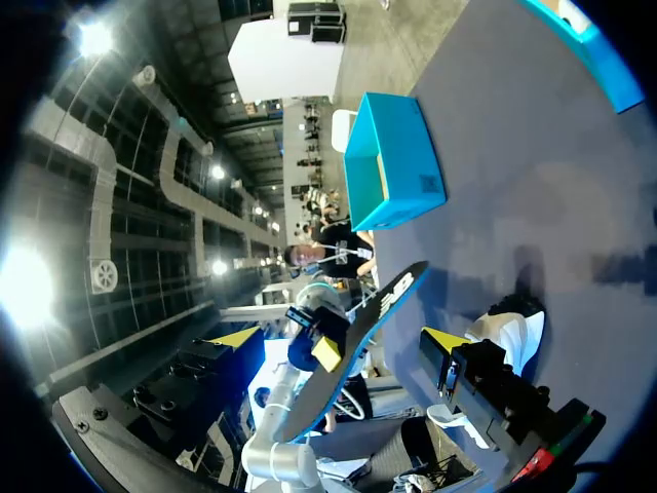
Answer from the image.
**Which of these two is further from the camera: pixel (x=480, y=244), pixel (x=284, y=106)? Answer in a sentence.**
Looking at pixel (x=480, y=244) and pixel (x=284, y=106), the one further back is pixel (x=284, y=106).

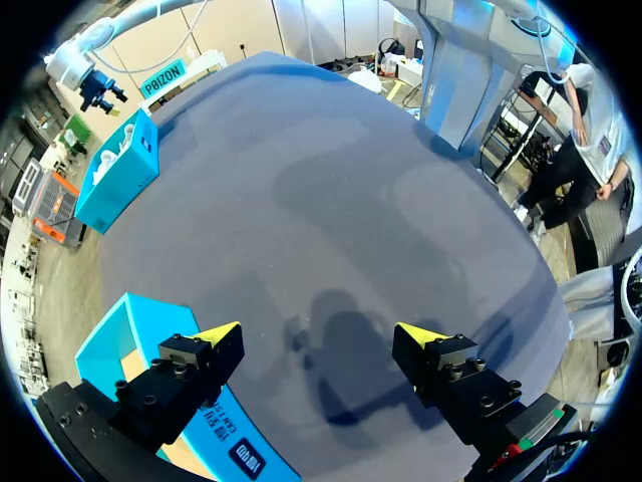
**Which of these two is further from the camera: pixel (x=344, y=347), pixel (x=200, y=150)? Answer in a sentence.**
Looking at pixel (x=344, y=347) and pixel (x=200, y=150), the one further back is pixel (x=200, y=150).

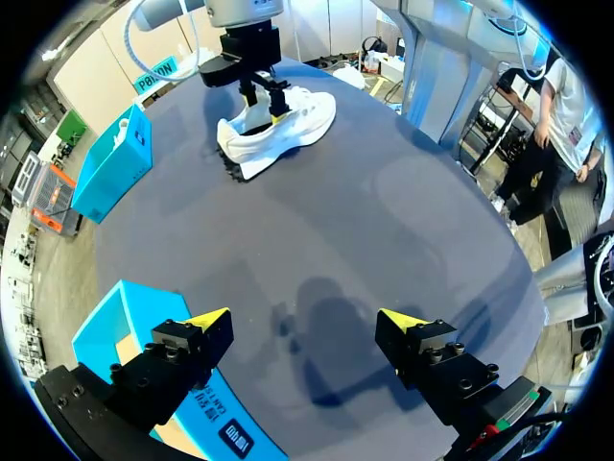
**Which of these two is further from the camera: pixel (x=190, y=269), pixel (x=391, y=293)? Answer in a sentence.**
Looking at pixel (x=190, y=269) and pixel (x=391, y=293), the one further back is pixel (x=190, y=269).

